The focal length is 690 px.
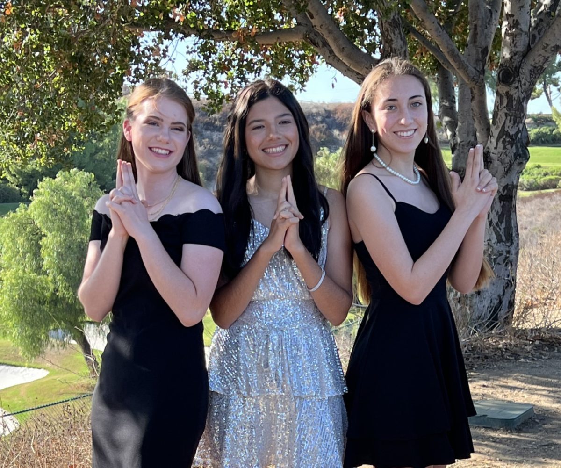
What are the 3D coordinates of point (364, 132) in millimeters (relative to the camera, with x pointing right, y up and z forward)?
(307, 372, 2512)

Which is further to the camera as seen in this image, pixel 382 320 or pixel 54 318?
pixel 54 318

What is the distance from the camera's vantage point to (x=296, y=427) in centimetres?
228

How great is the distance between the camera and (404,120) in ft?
7.78

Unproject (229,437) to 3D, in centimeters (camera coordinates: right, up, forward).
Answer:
(-17, -68, 227)

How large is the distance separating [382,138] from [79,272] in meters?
32.6

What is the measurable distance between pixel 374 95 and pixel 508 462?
241 cm

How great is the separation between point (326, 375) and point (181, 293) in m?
0.63

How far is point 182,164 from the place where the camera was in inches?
93.0

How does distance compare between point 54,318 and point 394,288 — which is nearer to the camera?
point 394,288

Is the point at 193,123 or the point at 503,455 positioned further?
the point at 503,455

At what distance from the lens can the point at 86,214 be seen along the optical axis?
113ft

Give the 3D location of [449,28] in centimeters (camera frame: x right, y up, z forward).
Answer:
(196, 239, 799)

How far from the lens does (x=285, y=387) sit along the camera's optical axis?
7.55ft

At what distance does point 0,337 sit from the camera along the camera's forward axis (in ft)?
117

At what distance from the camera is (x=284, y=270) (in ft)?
7.77

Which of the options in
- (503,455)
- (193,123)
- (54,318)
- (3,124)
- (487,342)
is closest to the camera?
(193,123)

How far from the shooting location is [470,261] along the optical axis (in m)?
2.50

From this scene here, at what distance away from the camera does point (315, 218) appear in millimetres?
2379

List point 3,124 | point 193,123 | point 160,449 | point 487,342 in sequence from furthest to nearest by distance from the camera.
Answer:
point 3,124
point 487,342
point 193,123
point 160,449

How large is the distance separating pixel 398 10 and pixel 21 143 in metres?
4.18

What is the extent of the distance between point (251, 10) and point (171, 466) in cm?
567

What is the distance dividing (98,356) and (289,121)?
2063 cm
